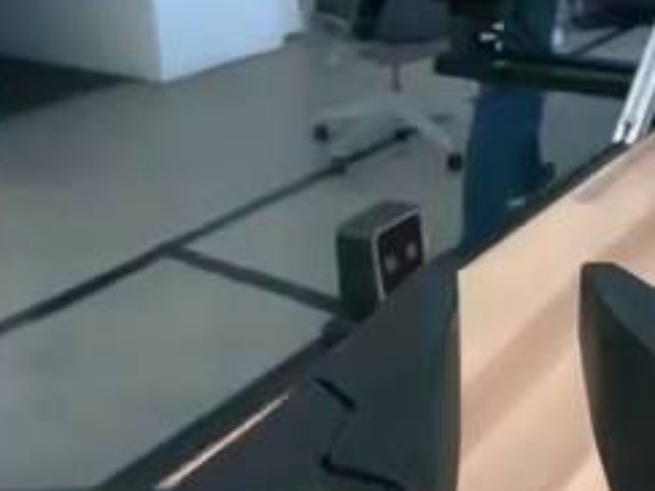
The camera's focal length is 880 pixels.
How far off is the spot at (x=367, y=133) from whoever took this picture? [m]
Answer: approximately 3.302 m
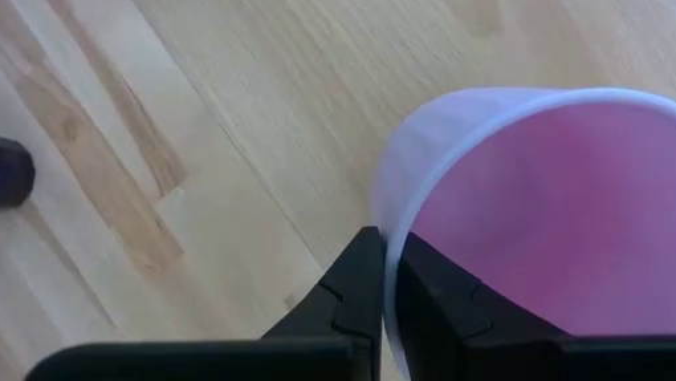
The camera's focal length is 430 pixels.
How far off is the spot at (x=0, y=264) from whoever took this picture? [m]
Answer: approximately 0.393 m
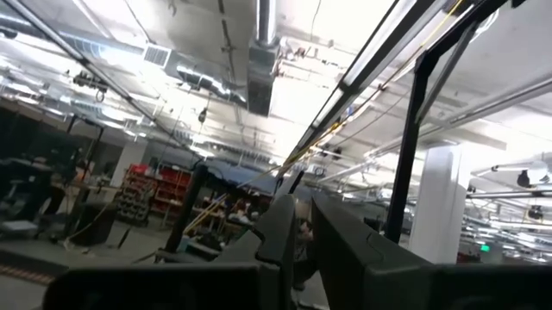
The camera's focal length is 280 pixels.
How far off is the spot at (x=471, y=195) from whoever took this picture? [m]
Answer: approximately 5.033 m
